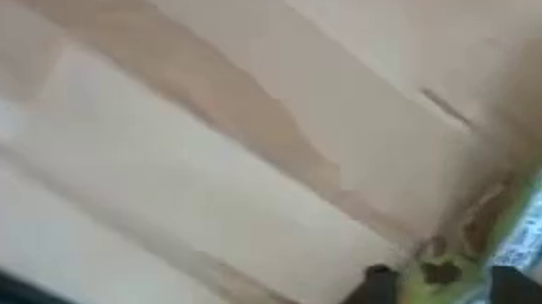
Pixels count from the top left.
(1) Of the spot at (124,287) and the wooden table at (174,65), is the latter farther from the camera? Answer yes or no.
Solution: No.
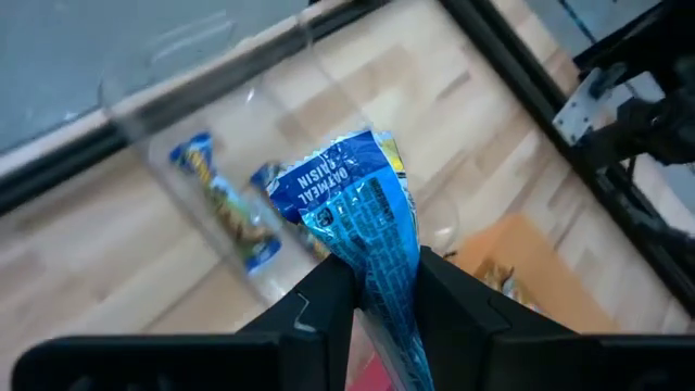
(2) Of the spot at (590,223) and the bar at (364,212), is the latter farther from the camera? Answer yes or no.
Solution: No.
